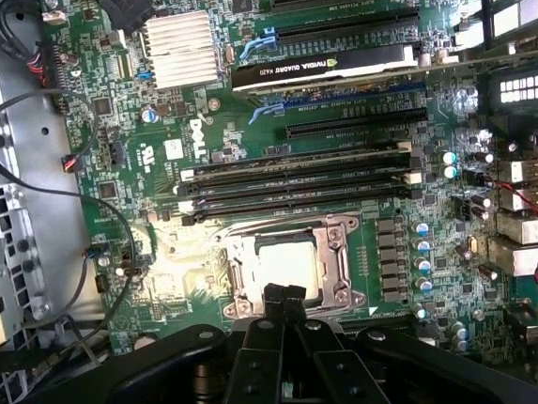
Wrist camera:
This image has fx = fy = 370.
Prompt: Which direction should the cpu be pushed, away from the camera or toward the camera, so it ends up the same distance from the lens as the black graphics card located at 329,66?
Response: toward the camera

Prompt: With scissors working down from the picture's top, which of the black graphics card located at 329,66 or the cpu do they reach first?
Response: the black graphics card

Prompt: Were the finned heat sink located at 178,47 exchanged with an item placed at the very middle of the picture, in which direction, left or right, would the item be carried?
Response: left

